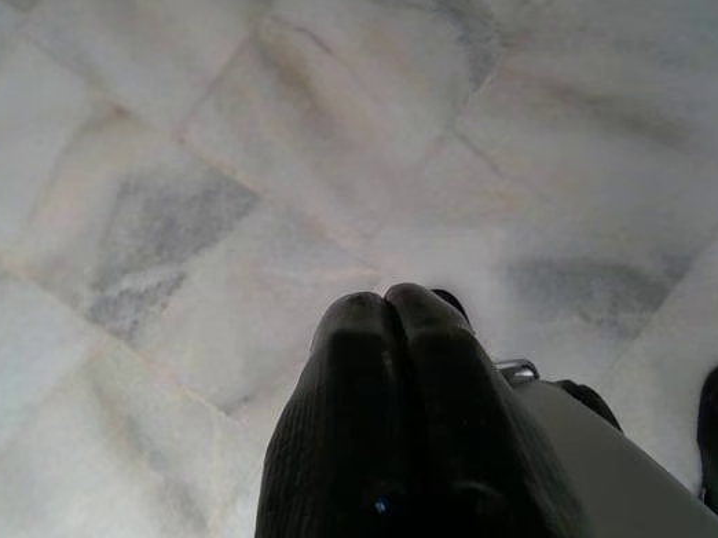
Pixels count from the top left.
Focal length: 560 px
- the point at (462, 10) depth (from camera): 706 millimetres.
- measured depth of the tiled floor at (172, 219): 703 millimetres.
- camera range to the point at (110, 186): 712 millimetres.
